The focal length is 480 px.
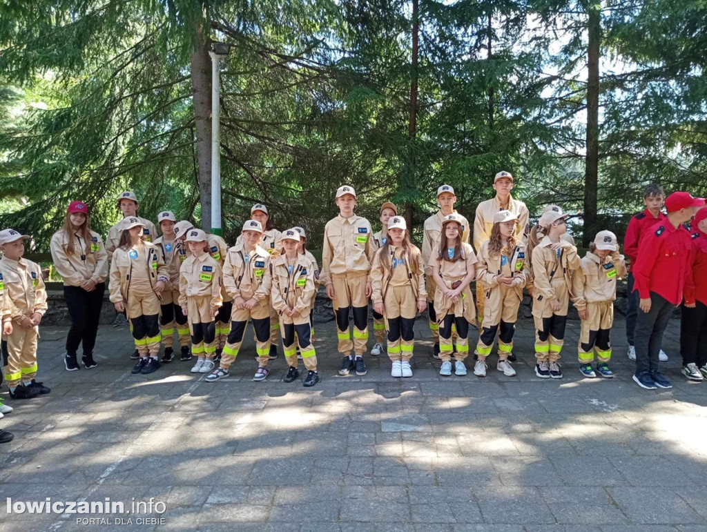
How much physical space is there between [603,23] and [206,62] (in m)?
6.79

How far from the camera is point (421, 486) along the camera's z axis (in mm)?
3383

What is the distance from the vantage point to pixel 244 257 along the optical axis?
19.4 feet

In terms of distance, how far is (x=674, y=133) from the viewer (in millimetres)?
8391

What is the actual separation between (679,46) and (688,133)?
1467 millimetres

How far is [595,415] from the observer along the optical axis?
4559 millimetres

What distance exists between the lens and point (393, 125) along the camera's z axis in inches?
344

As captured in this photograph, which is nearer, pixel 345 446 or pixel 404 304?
pixel 345 446

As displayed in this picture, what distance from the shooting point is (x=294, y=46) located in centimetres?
879

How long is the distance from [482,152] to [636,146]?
115 inches

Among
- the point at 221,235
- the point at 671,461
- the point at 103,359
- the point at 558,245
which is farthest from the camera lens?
the point at 221,235

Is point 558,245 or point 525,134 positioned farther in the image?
point 525,134

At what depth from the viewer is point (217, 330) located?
6.60 metres

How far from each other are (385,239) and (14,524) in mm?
4786

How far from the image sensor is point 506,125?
27.4ft

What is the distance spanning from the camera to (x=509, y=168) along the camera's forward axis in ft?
26.5

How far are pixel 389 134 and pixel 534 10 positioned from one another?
129 inches

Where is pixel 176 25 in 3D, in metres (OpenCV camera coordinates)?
(-2.39, -3.24, 6.45)

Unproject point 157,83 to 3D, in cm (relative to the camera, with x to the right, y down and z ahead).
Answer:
(-384, -356, 933)

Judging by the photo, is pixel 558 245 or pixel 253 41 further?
pixel 253 41

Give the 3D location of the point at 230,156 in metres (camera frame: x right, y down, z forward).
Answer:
(-2.45, -2.20, 9.55)

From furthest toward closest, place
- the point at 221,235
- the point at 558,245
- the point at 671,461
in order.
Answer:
the point at 221,235
the point at 558,245
the point at 671,461

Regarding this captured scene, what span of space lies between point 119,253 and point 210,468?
3593 mm
